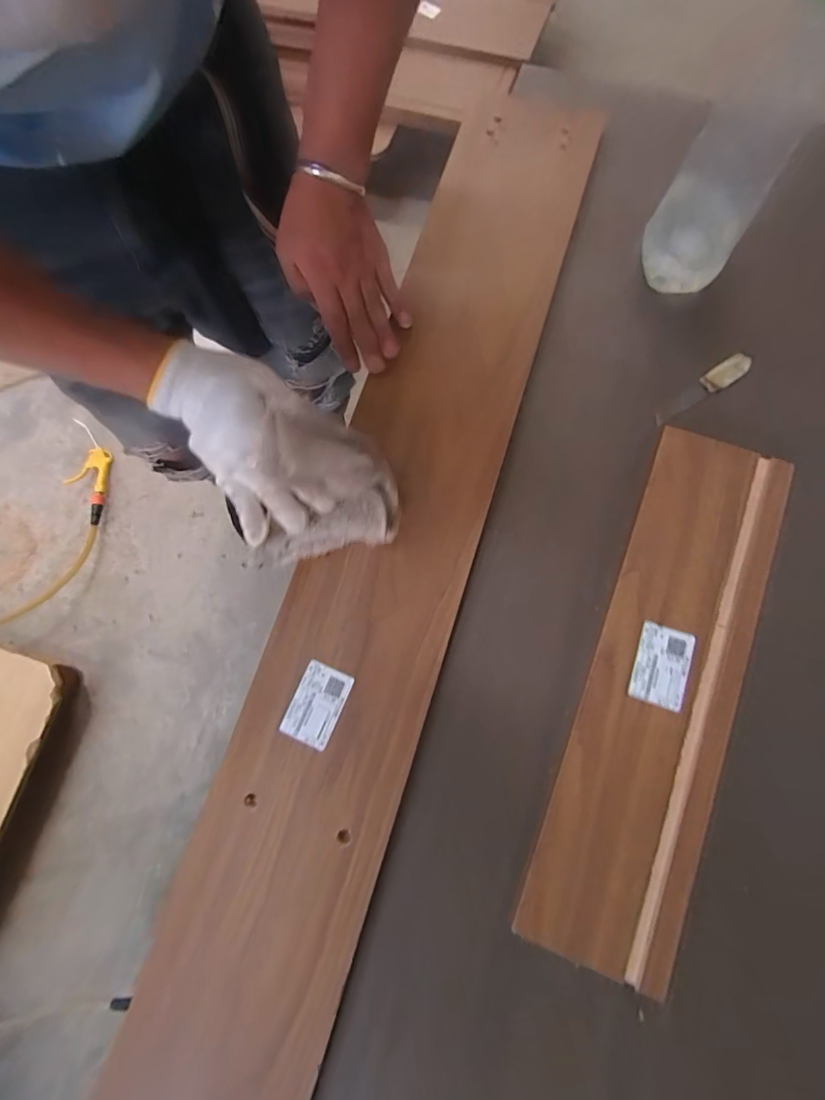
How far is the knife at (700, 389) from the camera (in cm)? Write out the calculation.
Edge pixels: (655, 423), (750, 357)
Real span across the line of sight ≈ 10.8 cm
Span in the image = √((750 − 655)² + (423 − 357)²) = 116 px
Focal length ≈ 460 px
Depth = focal length × real span ÷ span in the image = 460 × 10.8 ÷ 116 = 42.8 cm
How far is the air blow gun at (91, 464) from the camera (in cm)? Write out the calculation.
Edge pixels: (72, 418), (95, 527)
Real span across the line of sight ≈ 28.1 cm
Span in the image = √((95 − 72)² + (527 − 418)²) = 111 px
Depth = focal length × real span ÷ span in the image = 460 × 28.1 ÷ 111 = 116.5 cm
